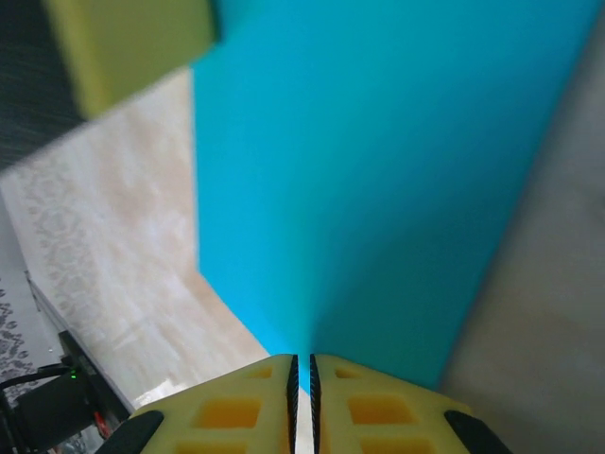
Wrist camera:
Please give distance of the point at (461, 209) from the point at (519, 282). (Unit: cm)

~1.5 centimetres

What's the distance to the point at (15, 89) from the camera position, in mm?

~67 millimetres

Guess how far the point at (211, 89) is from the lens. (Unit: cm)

~10.5 centimetres

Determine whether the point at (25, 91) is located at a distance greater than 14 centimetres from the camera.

no

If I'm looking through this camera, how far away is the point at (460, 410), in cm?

~6.4 centimetres

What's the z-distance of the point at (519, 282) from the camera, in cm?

~6.1 centimetres

